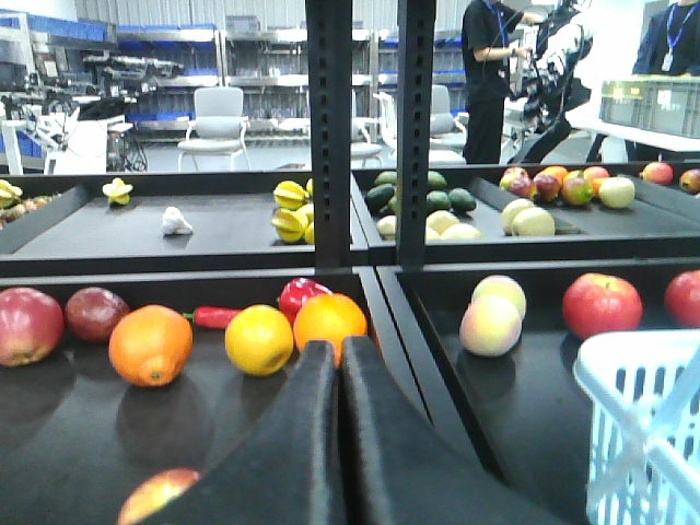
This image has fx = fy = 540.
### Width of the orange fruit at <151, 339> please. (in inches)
3.6

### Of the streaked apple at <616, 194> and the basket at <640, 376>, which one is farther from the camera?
streaked apple

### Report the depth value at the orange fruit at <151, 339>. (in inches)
24.5

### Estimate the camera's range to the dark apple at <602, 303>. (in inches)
27.7

